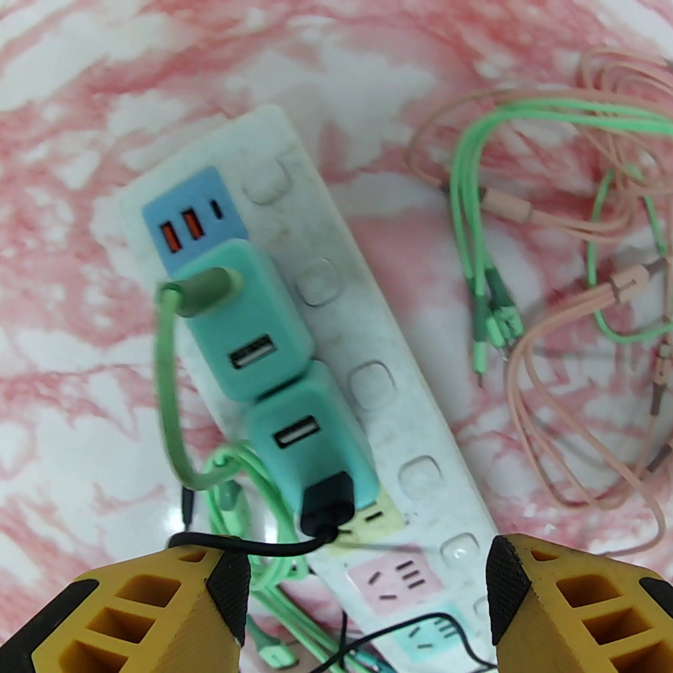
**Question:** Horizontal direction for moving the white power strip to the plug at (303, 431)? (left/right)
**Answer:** Left

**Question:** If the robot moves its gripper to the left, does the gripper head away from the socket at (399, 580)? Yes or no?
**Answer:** Yes

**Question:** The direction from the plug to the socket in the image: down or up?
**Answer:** Down

